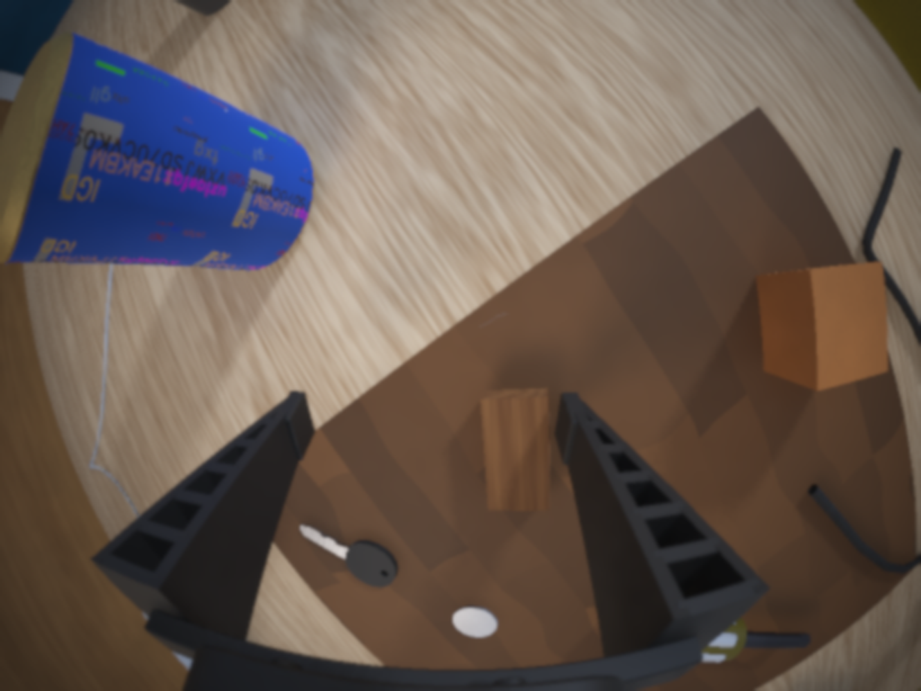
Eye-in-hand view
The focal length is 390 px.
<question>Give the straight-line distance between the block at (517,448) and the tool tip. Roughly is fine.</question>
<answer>I'd put it at 3 cm.</answer>
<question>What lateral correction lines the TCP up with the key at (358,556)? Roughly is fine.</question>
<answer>4 cm to the left, approximately.</answer>
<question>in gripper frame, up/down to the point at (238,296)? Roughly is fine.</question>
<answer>Go 2 cm up.</answer>
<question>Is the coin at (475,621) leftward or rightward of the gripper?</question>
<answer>I'd say right.</answer>
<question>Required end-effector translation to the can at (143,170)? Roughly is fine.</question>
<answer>Approximately 7 cm to the left, 9 cm up and 2 cm back.</answer>
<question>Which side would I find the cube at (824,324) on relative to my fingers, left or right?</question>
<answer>Right, judging by the image.</answer>
